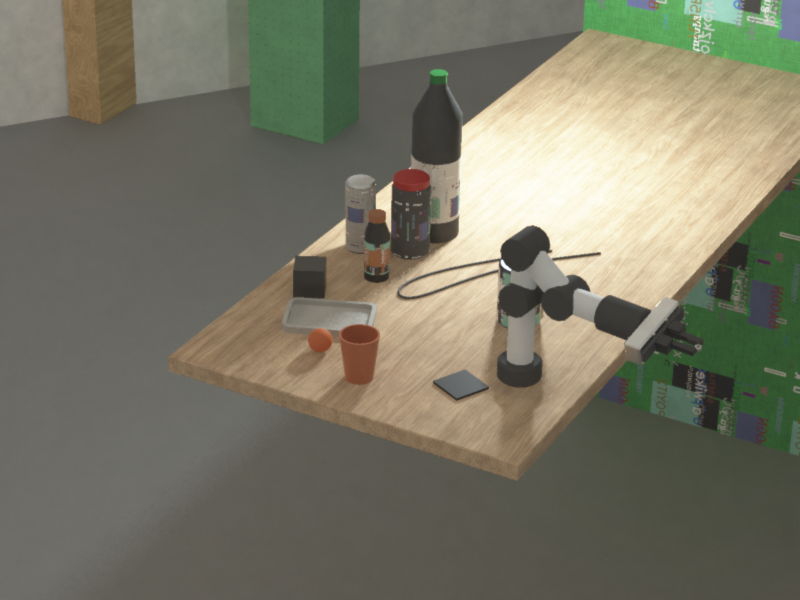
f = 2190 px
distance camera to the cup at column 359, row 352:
344 centimeters.
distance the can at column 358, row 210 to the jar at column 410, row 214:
9 centimeters.
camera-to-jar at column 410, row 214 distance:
380 centimeters.
